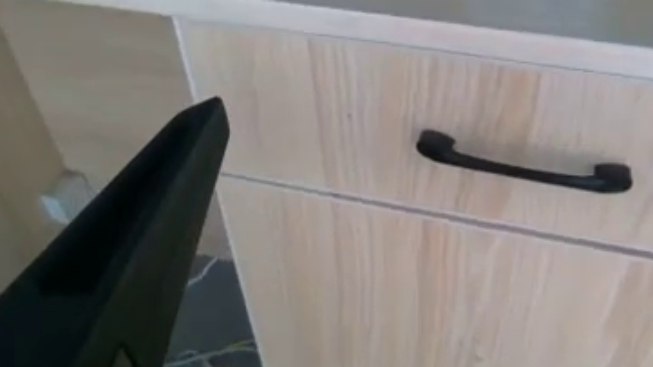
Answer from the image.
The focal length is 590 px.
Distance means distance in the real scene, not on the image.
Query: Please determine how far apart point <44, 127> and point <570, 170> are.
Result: The distance is about 1.081 m.
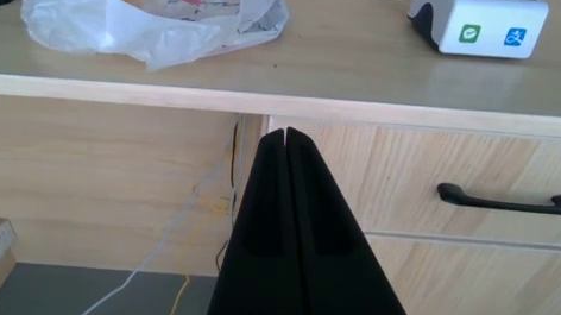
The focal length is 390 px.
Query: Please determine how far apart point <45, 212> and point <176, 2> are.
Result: The distance is about 0.819 m.
